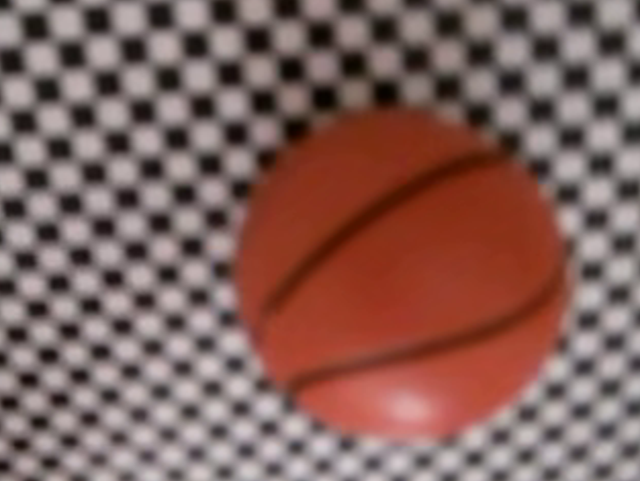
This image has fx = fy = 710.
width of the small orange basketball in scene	0.056 m
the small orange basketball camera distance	0.112 m
